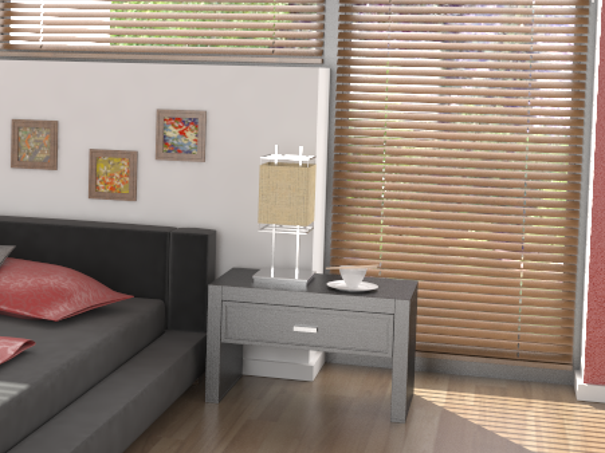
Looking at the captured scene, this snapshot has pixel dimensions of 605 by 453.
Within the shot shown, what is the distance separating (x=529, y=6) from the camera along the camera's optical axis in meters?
4.69

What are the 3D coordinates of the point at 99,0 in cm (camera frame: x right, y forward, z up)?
(-84, 488, 95)

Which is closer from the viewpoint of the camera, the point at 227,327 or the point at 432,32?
the point at 227,327

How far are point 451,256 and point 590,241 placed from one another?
57cm

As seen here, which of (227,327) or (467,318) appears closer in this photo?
(227,327)

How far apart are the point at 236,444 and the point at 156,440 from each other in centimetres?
26

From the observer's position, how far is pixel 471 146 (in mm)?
4730

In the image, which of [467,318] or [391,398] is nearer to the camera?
[391,398]

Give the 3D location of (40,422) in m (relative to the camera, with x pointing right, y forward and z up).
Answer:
(-0.72, 3.28, -0.55)

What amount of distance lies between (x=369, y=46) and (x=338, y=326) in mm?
1210

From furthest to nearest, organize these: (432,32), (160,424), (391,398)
(432,32)
(391,398)
(160,424)

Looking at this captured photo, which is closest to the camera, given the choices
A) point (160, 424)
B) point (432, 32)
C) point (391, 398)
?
point (160, 424)

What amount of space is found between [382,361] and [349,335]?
2.58 ft

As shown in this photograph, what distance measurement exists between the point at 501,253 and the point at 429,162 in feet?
1.46

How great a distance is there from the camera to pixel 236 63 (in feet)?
16.0

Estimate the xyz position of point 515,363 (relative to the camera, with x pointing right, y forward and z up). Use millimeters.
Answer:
(815, 4790, -526)

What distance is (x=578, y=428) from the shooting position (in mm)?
4235

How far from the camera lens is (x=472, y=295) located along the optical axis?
4811 millimetres

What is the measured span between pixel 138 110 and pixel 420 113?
44.2 inches

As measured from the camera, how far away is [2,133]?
15.6 feet

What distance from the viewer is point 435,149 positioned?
481cm

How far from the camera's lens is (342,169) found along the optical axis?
4.81 m

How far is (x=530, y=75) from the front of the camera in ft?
15.5
